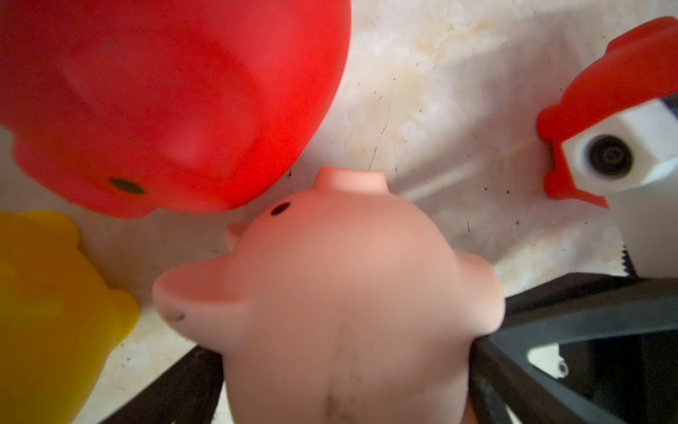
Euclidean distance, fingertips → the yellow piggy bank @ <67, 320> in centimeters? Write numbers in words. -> ten centimetres
